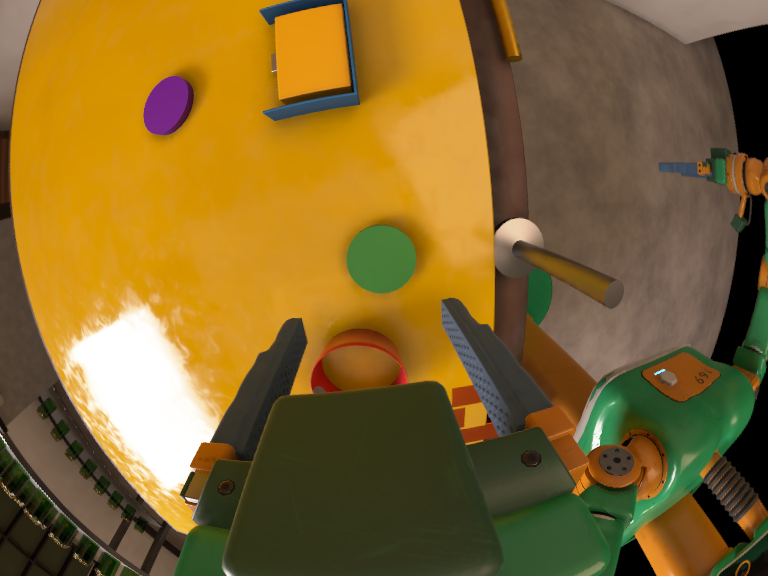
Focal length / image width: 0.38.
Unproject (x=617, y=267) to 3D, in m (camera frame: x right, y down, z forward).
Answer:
(1.129, -0.099, 1.087)

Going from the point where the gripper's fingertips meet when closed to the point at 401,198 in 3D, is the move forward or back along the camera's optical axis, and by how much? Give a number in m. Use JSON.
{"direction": "forward", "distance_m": 0.111}

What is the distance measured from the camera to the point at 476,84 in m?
0.240

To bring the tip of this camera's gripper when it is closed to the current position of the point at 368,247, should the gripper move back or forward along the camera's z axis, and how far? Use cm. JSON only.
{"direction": "forward", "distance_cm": 11.6}

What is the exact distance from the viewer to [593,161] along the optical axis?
938mm

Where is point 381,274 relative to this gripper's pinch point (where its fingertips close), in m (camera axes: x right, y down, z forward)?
(0.004, -0.033, 0.125)

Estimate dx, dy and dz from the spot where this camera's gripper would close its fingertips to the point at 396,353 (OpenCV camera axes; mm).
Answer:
(20, 50, 136)

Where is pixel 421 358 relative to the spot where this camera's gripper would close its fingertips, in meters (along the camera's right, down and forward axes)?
(0.051, 0.064, 0.168)

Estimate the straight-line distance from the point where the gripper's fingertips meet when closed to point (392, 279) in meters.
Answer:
0.130

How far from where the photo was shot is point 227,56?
0.219m

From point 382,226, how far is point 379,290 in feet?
0.214

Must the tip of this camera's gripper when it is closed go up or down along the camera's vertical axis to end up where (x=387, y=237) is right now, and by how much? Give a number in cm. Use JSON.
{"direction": "up", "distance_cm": 6.9}

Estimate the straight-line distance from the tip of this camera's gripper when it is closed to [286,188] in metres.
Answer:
0.184

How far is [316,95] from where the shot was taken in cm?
23.0

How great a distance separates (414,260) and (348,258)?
0.066 m

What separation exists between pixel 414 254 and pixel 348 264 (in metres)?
0.066

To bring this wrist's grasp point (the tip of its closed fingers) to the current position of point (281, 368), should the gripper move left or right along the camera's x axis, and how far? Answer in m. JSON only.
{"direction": "left", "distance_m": 0.038}

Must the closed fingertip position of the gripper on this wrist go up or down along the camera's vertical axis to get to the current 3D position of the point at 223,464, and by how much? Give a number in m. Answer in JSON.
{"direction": "down", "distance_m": 0.024}

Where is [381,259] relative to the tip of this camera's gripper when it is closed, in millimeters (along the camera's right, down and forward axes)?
(4, -48, 120)

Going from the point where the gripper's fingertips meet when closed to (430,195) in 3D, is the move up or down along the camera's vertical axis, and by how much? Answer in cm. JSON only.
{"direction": "up", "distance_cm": 11.2}
